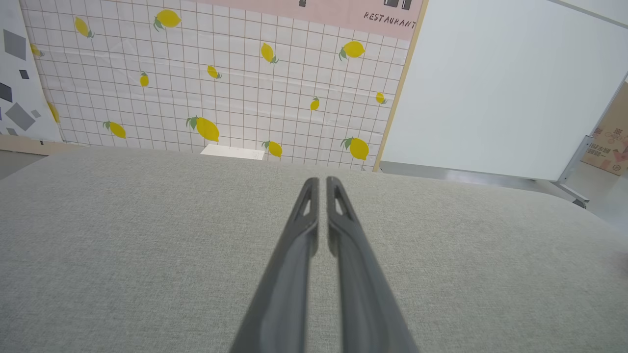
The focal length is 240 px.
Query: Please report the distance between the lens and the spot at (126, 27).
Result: 724 mm
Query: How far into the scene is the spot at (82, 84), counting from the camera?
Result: 802 mm
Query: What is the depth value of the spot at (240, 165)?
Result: 412 mm
